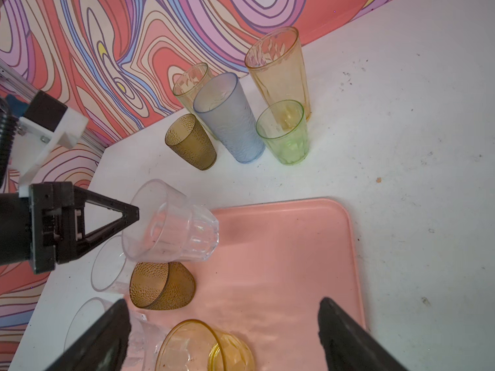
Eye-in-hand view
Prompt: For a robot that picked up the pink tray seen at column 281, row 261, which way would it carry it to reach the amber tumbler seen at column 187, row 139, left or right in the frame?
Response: left

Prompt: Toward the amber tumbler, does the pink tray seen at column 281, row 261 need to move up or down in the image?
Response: up

